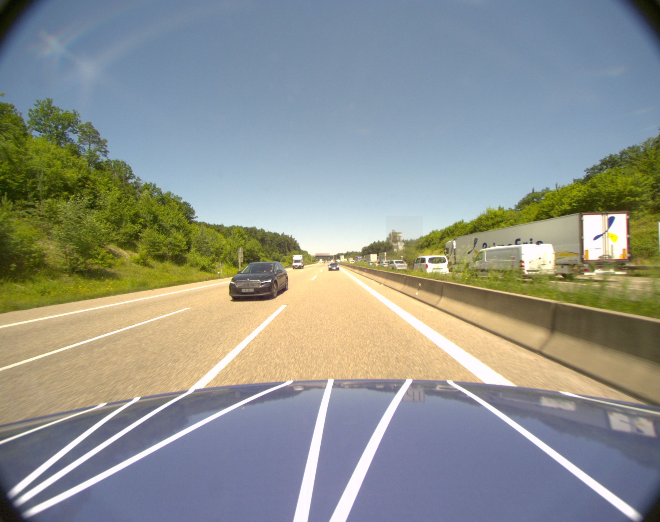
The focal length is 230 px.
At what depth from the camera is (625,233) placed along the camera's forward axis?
12.6 m

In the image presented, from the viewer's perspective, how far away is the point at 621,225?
12574 mm

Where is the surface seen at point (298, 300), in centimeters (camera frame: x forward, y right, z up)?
(993, -139, -160)

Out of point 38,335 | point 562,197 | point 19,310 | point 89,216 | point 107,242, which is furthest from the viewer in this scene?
point 562,197

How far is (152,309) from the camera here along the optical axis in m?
9.10

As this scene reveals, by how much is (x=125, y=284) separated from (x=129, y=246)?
8469mm

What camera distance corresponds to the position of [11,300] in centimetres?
1125

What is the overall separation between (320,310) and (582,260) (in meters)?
15.7

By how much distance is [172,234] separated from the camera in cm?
2681

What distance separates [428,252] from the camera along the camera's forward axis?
67.8m

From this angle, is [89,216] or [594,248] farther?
[89,216]

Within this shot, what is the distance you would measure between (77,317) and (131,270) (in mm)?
15119

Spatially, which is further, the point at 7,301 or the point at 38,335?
the point at 7,301

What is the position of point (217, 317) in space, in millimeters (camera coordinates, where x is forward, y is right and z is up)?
(7282, -3579, -1703)

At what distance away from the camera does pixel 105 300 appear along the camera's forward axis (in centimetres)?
1212

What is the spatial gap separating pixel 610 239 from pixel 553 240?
2481 mm

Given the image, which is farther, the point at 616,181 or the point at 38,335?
the point at 616,181

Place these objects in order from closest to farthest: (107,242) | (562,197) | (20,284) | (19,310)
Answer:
(19,310), (20,284), (107,242), (562,197)

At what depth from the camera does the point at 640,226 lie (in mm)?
12482

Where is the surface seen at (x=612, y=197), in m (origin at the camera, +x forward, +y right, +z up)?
(25.17, 30.52, 7.17)

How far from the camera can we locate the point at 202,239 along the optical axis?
32.3m

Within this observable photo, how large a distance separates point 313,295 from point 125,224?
75.6ft

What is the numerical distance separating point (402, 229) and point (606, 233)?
1070cm
